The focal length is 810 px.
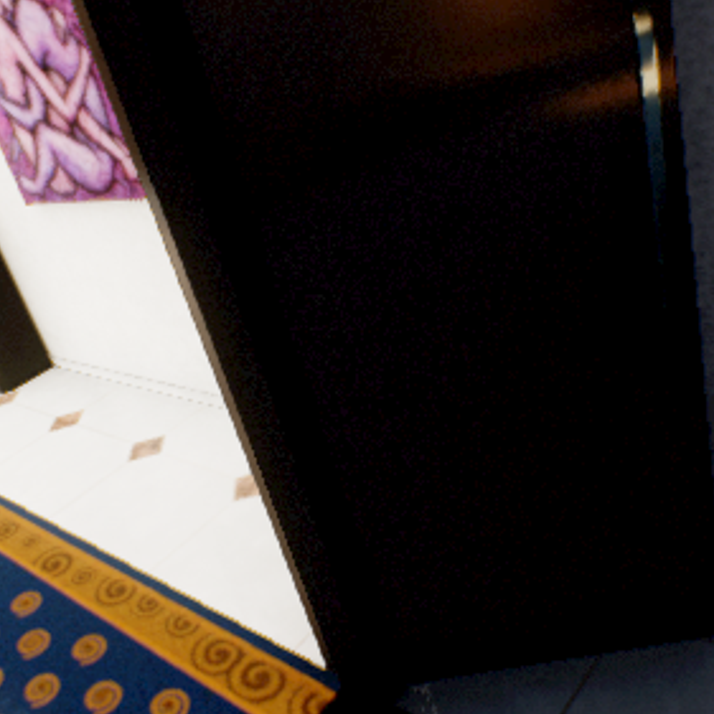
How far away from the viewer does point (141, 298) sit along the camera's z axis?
3.84 meters

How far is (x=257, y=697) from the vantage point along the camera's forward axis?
2211 millimetres

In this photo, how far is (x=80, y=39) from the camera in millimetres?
3013

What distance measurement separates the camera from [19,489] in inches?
143

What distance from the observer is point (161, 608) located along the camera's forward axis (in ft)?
8.65

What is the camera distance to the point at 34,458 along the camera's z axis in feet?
12.7

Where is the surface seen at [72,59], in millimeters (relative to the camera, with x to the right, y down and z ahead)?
(-1125, -1162, 3110)

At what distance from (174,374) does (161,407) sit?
0.58 ft

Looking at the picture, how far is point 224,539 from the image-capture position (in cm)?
290

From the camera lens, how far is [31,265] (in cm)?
444

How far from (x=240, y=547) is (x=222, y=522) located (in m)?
0.19

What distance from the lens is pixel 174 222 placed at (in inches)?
61.9

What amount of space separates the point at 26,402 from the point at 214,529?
2.10 m

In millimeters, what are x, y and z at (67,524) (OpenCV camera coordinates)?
(-1203, 690, 3257)

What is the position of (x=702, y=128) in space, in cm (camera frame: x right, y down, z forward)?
(75, -50, 186)

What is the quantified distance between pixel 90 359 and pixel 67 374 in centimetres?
28
